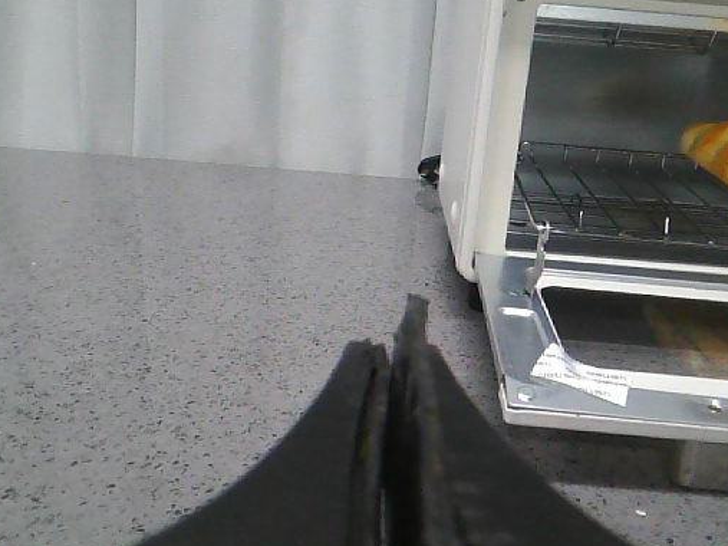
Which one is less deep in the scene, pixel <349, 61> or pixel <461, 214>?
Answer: Between pixel <349, 61> and pixel <461, 214>, the one closer to the camera is pixel <461, 214>.
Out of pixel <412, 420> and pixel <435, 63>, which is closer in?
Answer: In the comparison between pixel <412, 420> and pixel <435, 63>, the closer to the camera is pixel <412, 420>.
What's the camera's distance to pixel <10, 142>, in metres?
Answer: From where the picture was taken, pixel <10, 142> is about 0.770 meters away.
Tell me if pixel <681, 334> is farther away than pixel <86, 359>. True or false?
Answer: true
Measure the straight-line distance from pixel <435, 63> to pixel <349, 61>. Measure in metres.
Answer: Measured in 3D, the distance from pixel <435, 63> to pixel <349, 61> is 0.091 meters.
